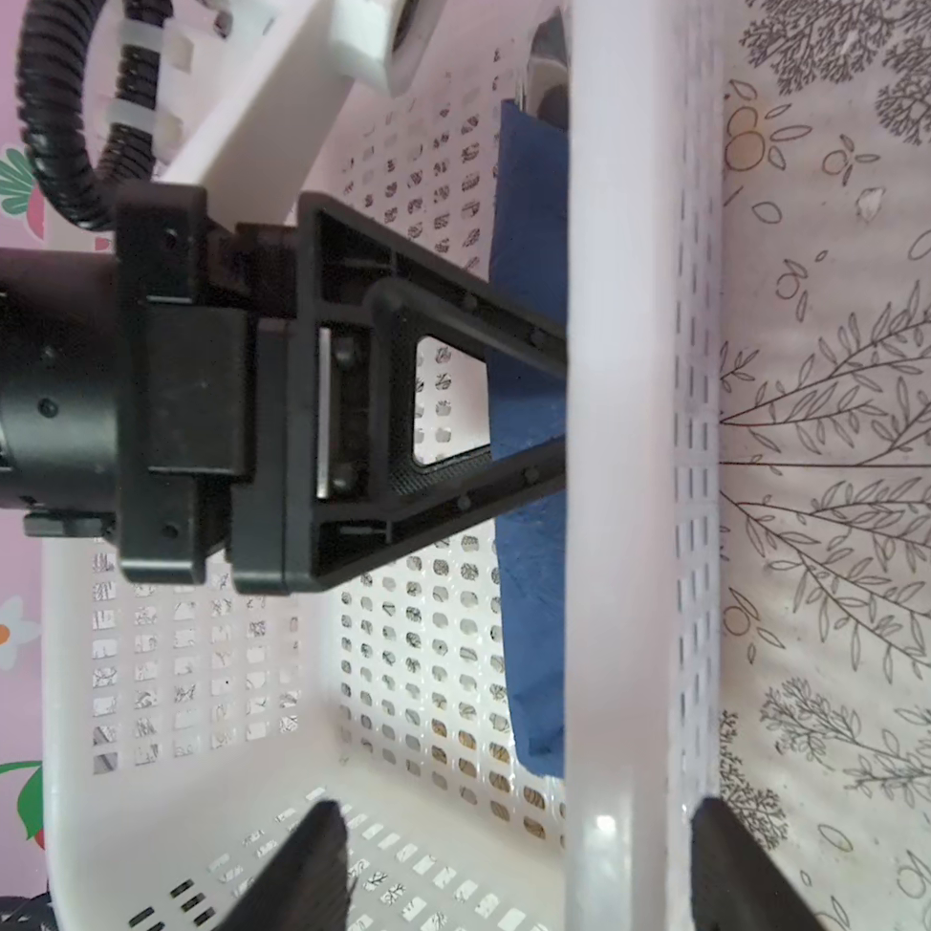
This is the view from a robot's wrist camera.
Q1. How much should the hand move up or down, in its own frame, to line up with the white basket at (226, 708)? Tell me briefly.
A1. Go 12.1 cm down.

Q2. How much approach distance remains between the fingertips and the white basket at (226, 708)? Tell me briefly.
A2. Something like 14.4 cm.

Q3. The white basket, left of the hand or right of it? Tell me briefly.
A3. Left, as far as I can tell.

